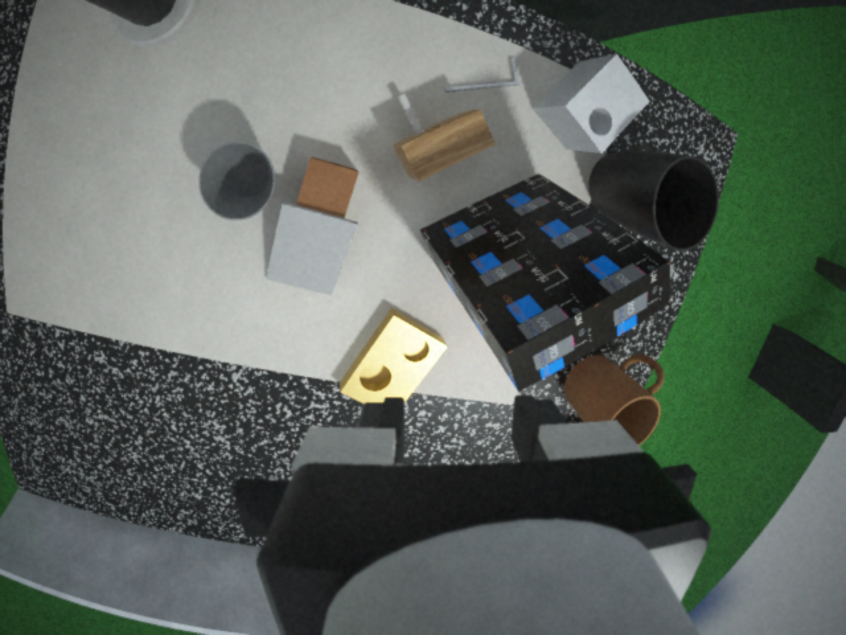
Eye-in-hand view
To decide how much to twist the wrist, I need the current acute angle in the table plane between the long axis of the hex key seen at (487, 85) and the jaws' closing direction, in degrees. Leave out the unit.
9
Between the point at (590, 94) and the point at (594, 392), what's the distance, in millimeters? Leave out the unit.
338
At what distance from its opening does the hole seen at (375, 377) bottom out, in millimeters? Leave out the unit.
18
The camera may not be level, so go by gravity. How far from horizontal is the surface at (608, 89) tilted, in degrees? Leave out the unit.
0
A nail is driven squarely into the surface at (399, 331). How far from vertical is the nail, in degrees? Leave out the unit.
0
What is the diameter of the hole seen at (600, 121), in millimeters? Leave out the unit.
28
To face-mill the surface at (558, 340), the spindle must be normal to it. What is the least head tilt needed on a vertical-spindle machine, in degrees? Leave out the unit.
13
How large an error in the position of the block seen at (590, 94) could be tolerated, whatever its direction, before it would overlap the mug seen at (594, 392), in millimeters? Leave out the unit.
270
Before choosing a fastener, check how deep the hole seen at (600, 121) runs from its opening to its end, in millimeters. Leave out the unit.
24
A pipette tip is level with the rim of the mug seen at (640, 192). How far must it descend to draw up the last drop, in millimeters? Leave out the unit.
117
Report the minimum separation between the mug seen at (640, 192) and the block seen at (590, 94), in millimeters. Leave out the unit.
31
